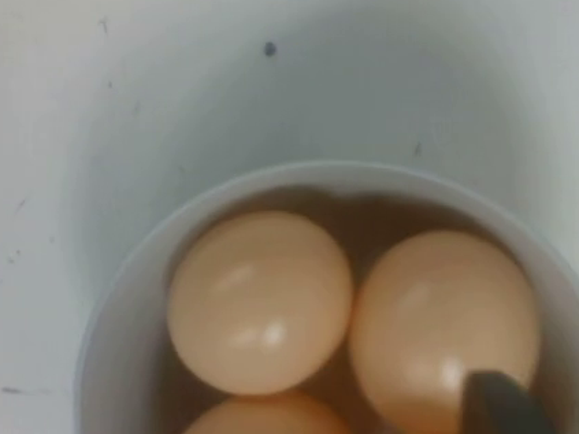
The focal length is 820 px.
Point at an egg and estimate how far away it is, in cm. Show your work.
Location: (260, 299)
Endpoints: (260, 212), (260, 393)
Apparent size = 393 - 212 = 181 px
True size ≈ 4.5 cm
Distance from the camera = focal length * true size / apparent size = 820 * 4.5 / 181 = 20.4 cm
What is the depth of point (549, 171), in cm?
21.5
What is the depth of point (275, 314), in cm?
19.0
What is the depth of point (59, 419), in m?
0.25
